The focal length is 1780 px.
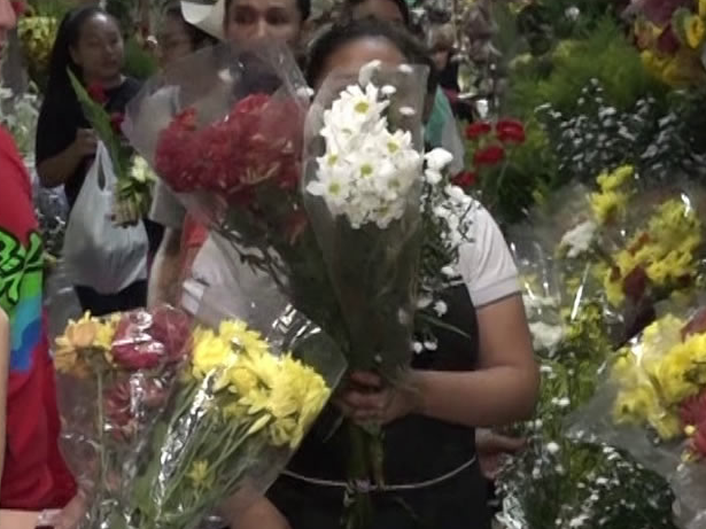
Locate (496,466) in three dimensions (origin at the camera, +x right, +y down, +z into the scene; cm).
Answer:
(27, 37, 329)

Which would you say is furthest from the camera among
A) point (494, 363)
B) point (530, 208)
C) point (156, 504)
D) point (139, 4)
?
point (139, 4)

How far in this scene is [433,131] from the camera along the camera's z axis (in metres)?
2.83

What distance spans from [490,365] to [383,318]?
41 cm

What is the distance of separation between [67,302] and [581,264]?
170cm

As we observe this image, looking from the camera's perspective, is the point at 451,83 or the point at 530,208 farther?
the point at 451,83

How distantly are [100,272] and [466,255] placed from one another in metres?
2.21

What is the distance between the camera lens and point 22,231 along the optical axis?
7.56ft

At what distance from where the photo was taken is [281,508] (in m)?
2.46

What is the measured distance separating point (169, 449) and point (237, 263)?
20.6 inches

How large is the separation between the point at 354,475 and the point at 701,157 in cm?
126

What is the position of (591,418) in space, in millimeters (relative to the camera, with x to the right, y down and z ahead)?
(307, 198, 2282)

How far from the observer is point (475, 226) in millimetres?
2487

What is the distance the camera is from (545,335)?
10.1 feet

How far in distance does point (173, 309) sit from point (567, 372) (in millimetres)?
1198

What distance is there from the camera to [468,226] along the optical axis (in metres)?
2.45

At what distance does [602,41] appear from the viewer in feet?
11.6

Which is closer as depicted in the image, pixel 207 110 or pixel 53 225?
pixel 207 110

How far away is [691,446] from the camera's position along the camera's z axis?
1.97m

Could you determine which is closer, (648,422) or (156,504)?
(156,504)

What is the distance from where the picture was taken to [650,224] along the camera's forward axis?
2984mm

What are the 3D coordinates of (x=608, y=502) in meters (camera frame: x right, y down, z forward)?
(0.37, 0.34, 2.54)

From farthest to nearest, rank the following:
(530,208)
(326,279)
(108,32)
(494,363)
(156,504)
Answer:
(108,32), (530,208), (494,363), (326,279), (156,504)
